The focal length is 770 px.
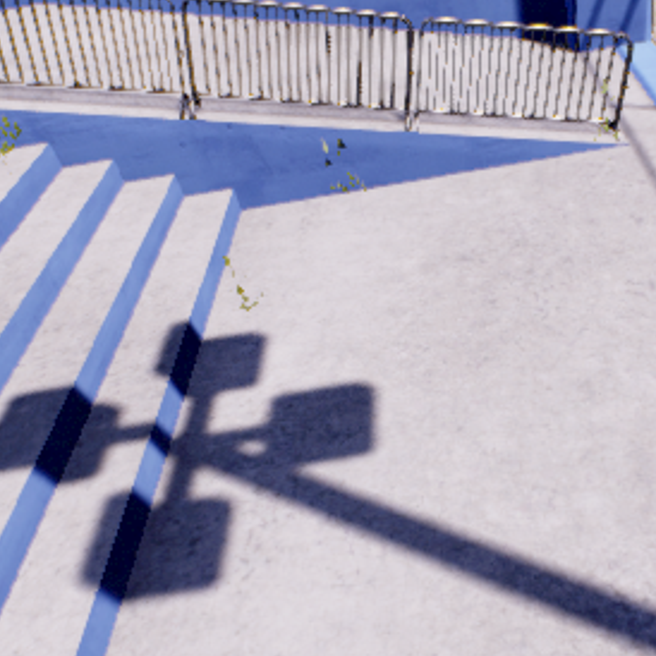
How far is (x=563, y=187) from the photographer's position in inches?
282

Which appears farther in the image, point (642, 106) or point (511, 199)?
point (642, 106)

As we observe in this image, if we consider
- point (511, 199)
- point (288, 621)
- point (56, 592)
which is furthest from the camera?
point (511, 199)

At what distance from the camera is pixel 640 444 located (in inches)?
169

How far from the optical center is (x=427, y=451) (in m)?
4.75

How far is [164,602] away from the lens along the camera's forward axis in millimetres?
4345

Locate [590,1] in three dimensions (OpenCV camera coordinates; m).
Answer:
(3.33, -4.07, 9.68)

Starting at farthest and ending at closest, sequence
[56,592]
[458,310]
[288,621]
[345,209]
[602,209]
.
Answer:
1. [345,209]
2. [602,209]
3. [458,310]
4. [56,592]
5. [288,621]

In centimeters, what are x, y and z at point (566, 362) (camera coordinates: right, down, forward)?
(165, 24, 509)

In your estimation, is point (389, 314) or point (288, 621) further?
point (389, 314)

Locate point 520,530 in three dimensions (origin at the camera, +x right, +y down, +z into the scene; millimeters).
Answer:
(1067, 1122, 4033)

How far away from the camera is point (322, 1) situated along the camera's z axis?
10530mm

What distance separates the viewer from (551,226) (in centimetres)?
663

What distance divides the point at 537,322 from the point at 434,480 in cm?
168

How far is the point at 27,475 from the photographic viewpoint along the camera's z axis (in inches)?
189

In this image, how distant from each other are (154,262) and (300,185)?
176 cm

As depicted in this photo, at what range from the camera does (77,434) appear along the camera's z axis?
213 inches

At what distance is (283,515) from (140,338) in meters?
2.22

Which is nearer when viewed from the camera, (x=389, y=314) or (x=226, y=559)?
(x=226, y=559)

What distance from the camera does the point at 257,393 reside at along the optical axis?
5713 millimetres

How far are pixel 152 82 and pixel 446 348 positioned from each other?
4130 millimetres

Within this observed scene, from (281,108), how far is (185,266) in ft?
6.98

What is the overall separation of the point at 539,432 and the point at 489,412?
390 millimetres
